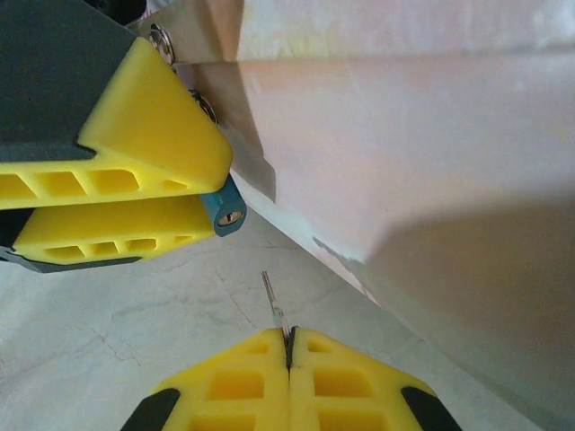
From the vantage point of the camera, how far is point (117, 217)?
11.3 centimetres

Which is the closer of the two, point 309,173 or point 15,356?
point 309,173

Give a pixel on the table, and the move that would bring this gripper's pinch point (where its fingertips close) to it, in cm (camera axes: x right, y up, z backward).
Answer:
(99,314), offset (-14.7, -4.2, -18.4)

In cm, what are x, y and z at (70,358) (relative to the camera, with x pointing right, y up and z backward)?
(-16.1, -10.8, -26.5)

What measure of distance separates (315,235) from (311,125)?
43mm

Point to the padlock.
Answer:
[225,209]

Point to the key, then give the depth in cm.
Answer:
[274,308], 19.3 cm

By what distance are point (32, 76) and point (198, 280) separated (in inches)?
7.16

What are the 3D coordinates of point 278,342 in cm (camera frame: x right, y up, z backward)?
(-0.1, -2.9, -8.2)

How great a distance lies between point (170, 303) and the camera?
0.793 feet

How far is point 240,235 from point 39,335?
0.214 metres

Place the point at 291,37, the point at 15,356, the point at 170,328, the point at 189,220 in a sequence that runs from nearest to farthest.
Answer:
the point at 291,37, the point at 189,220, the point at 170,328, the point at 15,356

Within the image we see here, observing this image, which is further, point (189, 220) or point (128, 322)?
point (128, 322)

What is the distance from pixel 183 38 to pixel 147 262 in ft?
0.732

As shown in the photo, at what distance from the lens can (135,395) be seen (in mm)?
213

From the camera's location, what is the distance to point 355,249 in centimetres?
8.5

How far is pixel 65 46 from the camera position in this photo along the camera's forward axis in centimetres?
8.1

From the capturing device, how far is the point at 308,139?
0.071 metres

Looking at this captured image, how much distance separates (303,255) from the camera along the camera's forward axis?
0.207 metres

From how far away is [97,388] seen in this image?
0.762ft
